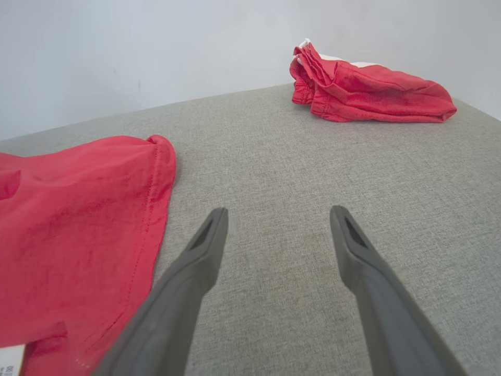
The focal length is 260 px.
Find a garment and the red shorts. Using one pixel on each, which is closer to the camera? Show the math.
Garment: at (58, 235), depth ≈ 15.7 cm
Red shorts: at (371, 89), depth ≈ 26.6 cm
Compare the depths: 15.7 < 26.6
Closer to the camera: garment
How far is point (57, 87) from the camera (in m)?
0.487
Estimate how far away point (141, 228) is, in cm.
18.1
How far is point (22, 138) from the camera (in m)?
0.357
